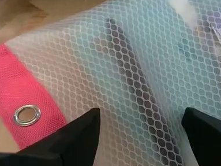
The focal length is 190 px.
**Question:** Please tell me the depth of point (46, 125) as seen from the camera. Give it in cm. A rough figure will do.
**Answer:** 12 cm

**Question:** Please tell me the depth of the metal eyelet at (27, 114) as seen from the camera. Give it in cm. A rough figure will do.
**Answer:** 12 cm

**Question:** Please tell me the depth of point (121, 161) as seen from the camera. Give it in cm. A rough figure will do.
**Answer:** 11 cm

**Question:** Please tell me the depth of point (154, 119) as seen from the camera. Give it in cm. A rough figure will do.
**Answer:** 11 cm

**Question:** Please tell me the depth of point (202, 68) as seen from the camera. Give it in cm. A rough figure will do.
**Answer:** 12 cm

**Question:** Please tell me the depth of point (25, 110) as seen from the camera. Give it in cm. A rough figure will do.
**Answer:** 12 cm

